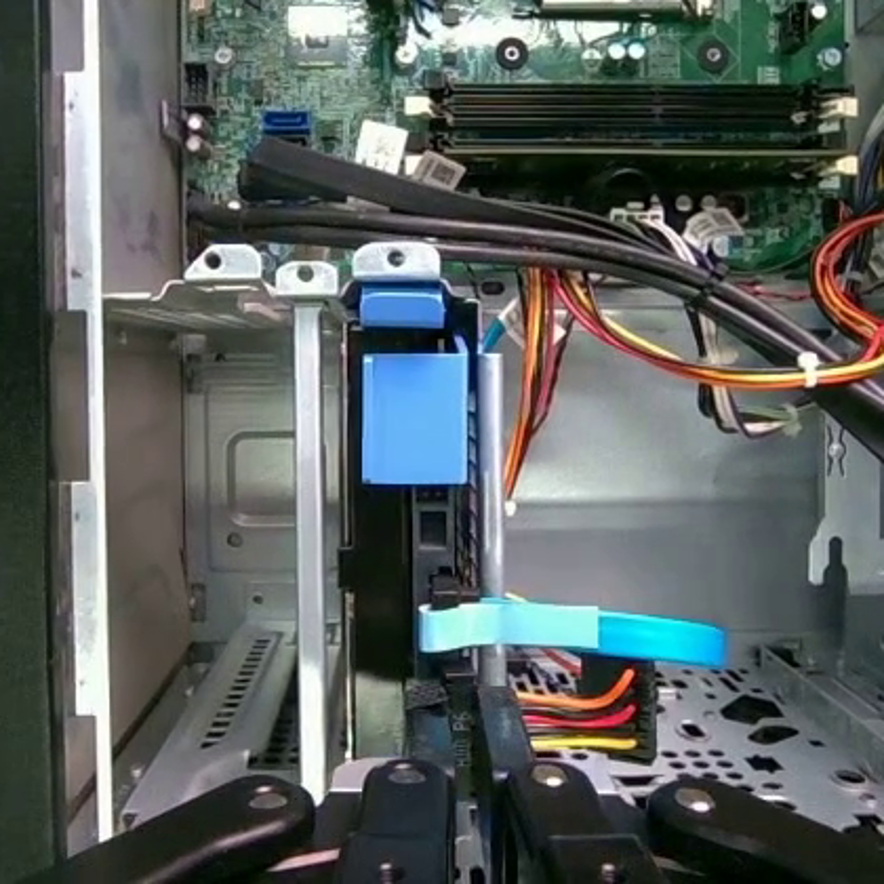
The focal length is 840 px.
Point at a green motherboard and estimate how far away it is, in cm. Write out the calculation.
Pixel: (255, 22)
Endpoints: (184, 36), (845, 36)
Size in pixels = 845 − 184 = 661 px
Real size ≈ 24.4 cm
Depth = focal length × real size ÷ size in pixels = 840 × 24.4 ÷ 661 = 31.0 cm
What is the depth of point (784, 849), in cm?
9.2
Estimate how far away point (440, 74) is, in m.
0.288
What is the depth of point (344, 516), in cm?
17.2
